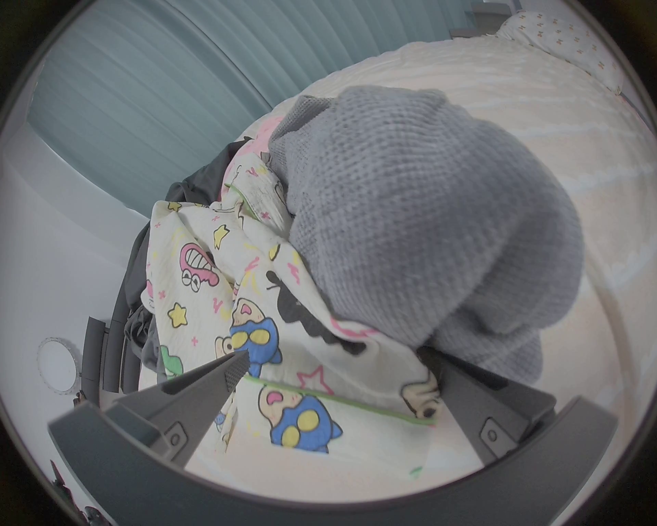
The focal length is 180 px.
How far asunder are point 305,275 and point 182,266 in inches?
5.36

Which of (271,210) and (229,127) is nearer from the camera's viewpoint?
(271,210)

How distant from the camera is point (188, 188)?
0.217m

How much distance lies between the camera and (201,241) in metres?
0.142

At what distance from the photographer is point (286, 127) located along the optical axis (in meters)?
0.149

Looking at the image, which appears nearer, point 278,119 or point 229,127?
point 278,119

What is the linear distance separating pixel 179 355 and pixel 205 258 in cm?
9.5

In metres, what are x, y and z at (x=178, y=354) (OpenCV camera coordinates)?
(-0.137, 0.084, 0.121)

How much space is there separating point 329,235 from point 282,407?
103mm

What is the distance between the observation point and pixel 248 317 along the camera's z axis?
4.49 inches

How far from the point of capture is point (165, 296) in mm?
129

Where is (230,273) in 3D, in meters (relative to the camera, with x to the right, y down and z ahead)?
(-0.075, 0.008, 0.126)

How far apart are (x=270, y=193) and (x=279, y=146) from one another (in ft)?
0.204

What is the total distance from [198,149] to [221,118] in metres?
0.331

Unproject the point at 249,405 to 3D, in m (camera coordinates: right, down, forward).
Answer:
(-0.051, 0.092, 0.090)

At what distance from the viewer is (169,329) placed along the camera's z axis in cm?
12.4

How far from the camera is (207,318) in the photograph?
125 millimetres

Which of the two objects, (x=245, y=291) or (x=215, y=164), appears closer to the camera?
(x=245, y=291)

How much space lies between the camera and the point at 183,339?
12.3cm

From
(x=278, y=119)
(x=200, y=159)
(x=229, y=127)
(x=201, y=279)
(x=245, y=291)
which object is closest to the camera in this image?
(x=245, y=291)

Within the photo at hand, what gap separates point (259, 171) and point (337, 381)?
0.169m

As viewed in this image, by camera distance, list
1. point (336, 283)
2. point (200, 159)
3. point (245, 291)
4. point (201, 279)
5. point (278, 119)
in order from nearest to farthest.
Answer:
point (336, 283)
point (245, 291)
point (201, 279)
point (278, 119)
point (200, 159)

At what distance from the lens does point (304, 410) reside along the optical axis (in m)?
0.089
